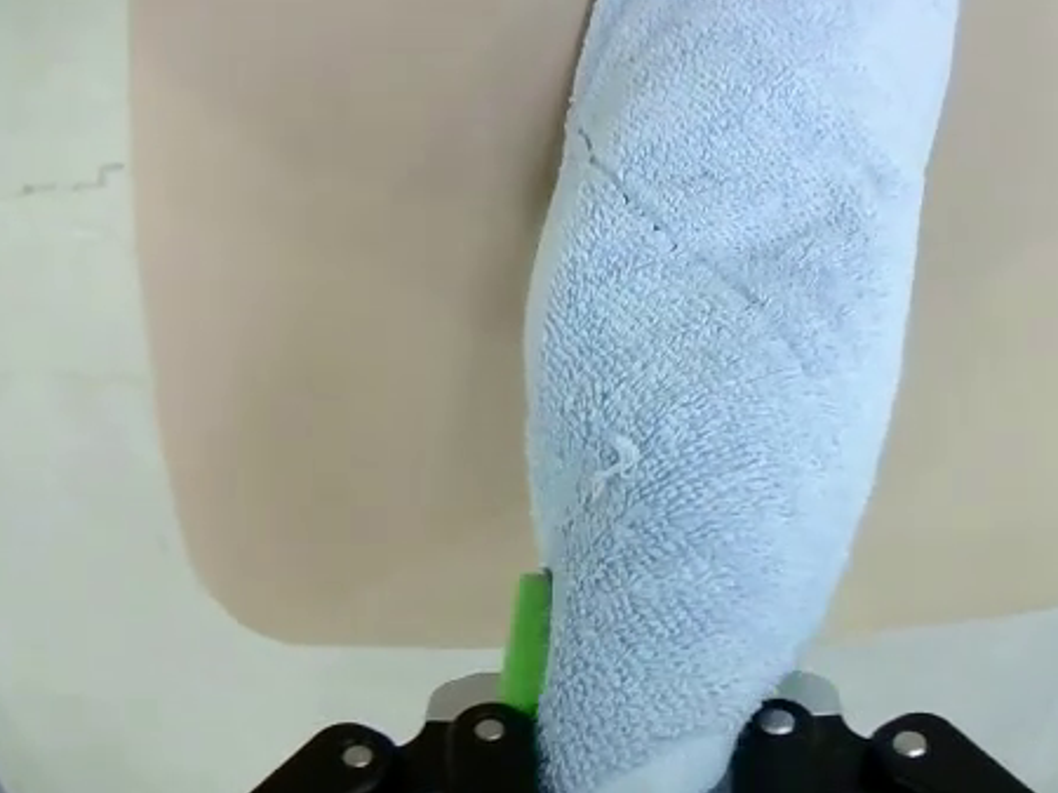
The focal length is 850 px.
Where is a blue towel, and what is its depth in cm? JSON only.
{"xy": [744, 349], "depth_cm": 12.9}
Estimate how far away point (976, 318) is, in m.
0.286
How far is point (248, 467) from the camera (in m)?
0.273
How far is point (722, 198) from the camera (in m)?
0.139
